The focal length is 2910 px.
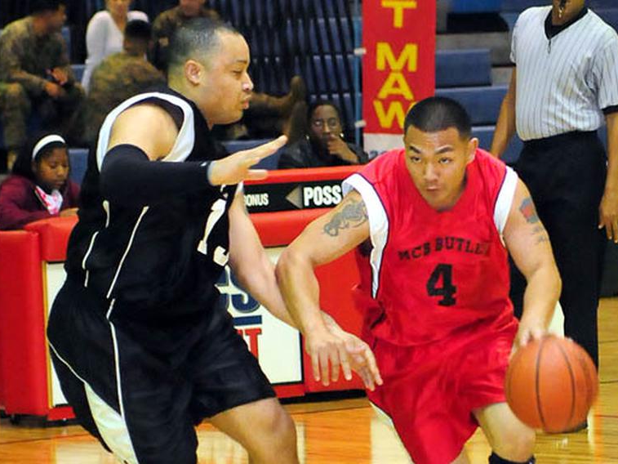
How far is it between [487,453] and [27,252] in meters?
2.70

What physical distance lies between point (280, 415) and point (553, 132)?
4.71 meters

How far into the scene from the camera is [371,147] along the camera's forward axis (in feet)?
54.4

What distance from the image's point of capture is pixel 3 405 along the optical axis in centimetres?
1497

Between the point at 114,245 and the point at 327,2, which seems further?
the point at 327,2

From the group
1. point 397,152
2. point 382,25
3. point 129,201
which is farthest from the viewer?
point 382,25

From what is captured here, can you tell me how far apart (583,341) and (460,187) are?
4.34m

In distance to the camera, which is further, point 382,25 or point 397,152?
point 382,25

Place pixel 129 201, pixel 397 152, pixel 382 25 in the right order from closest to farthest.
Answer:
pixel 129 201, pixel 397 152, pixel 382 25

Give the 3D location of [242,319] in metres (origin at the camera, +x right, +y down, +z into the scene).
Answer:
(-0.34, 0.45, 14.93)

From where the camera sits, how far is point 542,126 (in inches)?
528

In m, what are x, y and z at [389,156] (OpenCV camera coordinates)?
(0.27, -0.25, 9.74)

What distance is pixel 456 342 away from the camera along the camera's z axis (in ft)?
31.1

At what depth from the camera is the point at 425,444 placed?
948 cm

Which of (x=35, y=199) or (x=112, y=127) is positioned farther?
(x=35, y=199)

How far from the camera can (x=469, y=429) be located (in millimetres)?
9617

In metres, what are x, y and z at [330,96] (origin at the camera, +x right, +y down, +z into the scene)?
(0.18, -1.13, 24.28)

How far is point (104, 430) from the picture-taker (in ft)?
29.3

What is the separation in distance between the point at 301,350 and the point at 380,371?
222 inches

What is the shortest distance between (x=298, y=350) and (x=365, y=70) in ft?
6.49

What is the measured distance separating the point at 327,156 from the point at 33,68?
12.4 feet

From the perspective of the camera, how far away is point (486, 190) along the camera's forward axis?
945 cm

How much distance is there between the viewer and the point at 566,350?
28.3 ft
